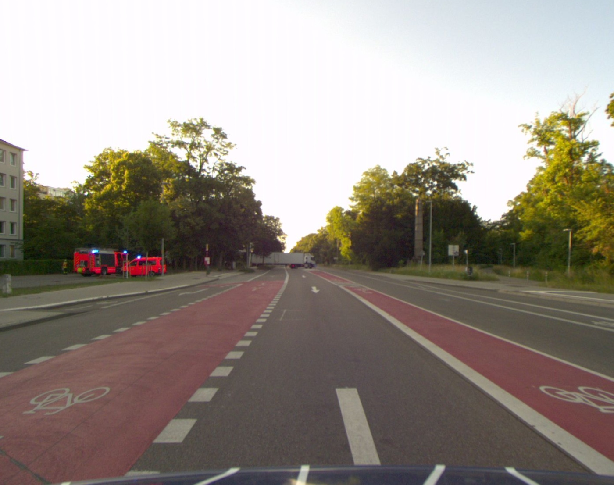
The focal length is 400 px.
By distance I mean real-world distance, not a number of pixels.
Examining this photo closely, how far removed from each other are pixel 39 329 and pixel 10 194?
5634cm

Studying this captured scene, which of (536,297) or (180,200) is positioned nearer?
(536,297)

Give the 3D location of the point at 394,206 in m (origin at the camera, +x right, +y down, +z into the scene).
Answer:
(14.78, -5.97, 68.33)

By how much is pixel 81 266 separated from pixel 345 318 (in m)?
41.2

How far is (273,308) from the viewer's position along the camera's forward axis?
46.5ft

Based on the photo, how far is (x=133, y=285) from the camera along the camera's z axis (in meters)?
25.6

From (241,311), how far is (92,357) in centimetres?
654

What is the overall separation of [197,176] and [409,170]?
3441 cm

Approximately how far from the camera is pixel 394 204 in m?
68.3

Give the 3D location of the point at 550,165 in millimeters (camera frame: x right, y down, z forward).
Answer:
(28234, -8805, 47008)

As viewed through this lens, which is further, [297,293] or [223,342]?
[297,293]

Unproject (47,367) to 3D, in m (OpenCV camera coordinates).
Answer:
(-4.37, 2.11, 6.59)

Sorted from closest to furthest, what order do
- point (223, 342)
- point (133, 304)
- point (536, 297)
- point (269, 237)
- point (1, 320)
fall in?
point (223, 342), point (1, 320), point (133, 304), point (536, 297), point (269, 237)

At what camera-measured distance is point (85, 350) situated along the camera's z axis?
789 centimetres

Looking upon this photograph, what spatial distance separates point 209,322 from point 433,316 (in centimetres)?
674

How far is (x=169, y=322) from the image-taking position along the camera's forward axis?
36.8ft

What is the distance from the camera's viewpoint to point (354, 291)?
21.3m

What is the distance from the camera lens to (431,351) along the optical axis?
7287 mm

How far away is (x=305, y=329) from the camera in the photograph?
9.63 meters

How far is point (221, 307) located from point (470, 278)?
27.9 m

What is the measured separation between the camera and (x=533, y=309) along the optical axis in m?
14.6

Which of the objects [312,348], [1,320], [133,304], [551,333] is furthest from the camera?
[133,304]

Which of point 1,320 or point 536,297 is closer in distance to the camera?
point 1,320
